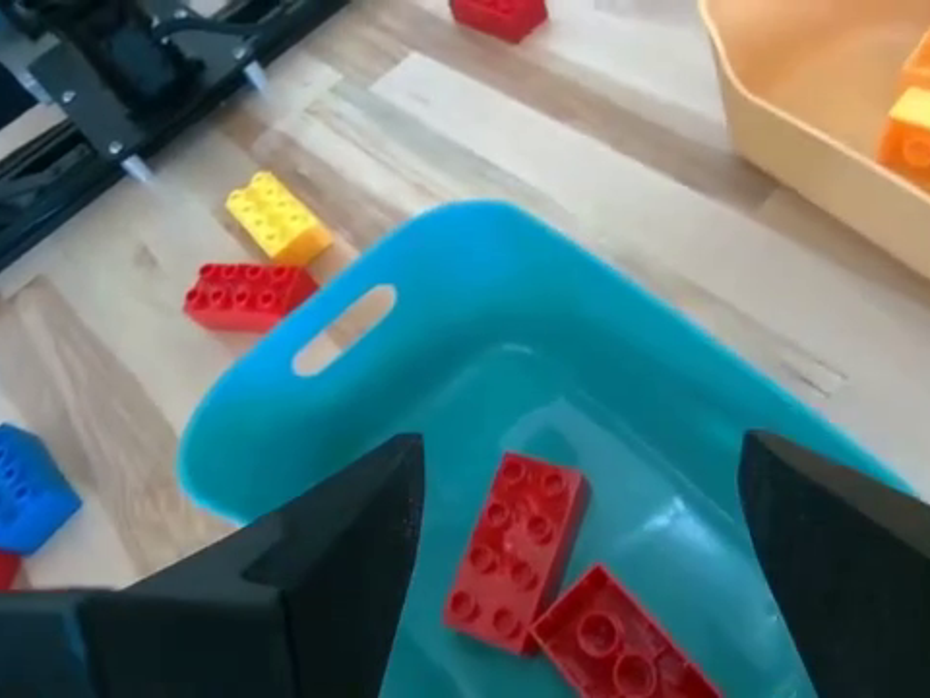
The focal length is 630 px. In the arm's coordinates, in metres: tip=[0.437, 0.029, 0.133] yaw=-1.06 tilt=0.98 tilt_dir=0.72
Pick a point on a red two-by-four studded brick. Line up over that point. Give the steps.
Red two-by-four studded brick: pixel (243, 293)
Spot straight below the gripper: (671, 608)
Gap right in the image ~ -0.194 m
Gap up in the image ~ 0.156 m
Image right, in the arm's axes = (cos(yaw), sin(yaw)) = (cos(-1.06), sin(-1.06)) = (0.489, -0.872)
Image up, in the arm's axes = (-sin(yaw), cos(yaw)) = (0.872, 0.489)
Move = gap right * image right + gap up * image up = -0.194 * (0.489, -0.872) + 0.156 * (0.872, 0.489) = (0.041, 0.245) m
Goal = tip + move = (0.437, 0.029) + (0.041, 0.245) = (0.478, 0.274) m
Distance to move = sqrt(0.041**2 + 0.245**2) = 0.248 m
Lined up before moving (within 0.02 m)? 0.248 >= 0.02, so no
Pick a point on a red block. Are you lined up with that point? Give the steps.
Red block: pixel (510, 571)
Spot straight below the gripper: (671, 608)
Gap right in the image ~ -0.051 m
Gap up in the image ~ 0.010 m
Image right, in the arm's axes = (cos(yaw), sin(yaw)) = (cos(-1.06), sin(-1.06)) = (0.489, -0.872)
Image up, in the arm's axes = (-sin(yaw), cos(yaw)) = (0.872, 0.489)
Move = gap right * image right + gap up * image up = -0.051 * (0.489, -0.872) + 0.010 * (0.872, 0.489) = (-0.016, 0.049) m
Goal = tip + move = (0.437, 0.029) + (-0.016, 0.049) = (0.421, 0.078) m
Distance to move = sqrt((-0.016)**2 + 0.049**2) = 0.052 m
Lined up (within 0.02 m)? 0.052 >= 0.02, so no
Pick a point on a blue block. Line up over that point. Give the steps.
Blue block: pixel (16, 485)
Spot straight below the gripper: (671, 608)
Gap right in the image ~ -0.295 m
Gap up in the image ~ 0.063 m
Image right, in the arm's axes = (cos(yaw), sin(yaw)) = (cos(-1.06), sin(-1.06)) = (0.489, -0.872)
Image up, in the arm's axes = (-sin(yaw), cos(yaw)) = (0.872, 0.489)
Move = gap right * image right + gap up * image up = -0.295 * (0.489, -0.872) + 0.063 * (0.872, 0.489) = (-0.089, 0.288) m
Goal = tip + move = (0.437, 0.029) + (-0.089, 0.288) = (0.348, 0.317) m
Distance to move = sqrt((-0.089)**2 + 0.288**2) = 0.301 m
Lined up before moving (within 0.02 m)? 0.301 >= 0.02, so no
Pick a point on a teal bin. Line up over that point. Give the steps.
Teal bin: pixel (527, 357)
Spot straight below the gripper: (671, 608)
Gap right in the image ~ -0.048 m
Gap up in the image ~ 0.104 m
Image right, in the arm's axes = (cos(yaw), sin(yaw)) = (cos(-1.06), sin(-1.06)) = (0.489, -0.872)
Image up, in the arm's axes = (-sin(yaw), cos(yaw)) = (0.872, 0.489)
Move = gap right * image right + gap up * image up = -0.048 * (0.489, -0.872) + 0.104 * (0.872, 0.489) = (0.067, 0.093) m
Goal = tip + move = (0.437, 0.029) + (0.067, 0.093) = (0.504, 0.122) m
Distance to move = sqrt(0.067**2 + 0.093**2) = 0.115 m
Lined up before moving (within 0.02 m)? 0.115 >= 0.02, so no
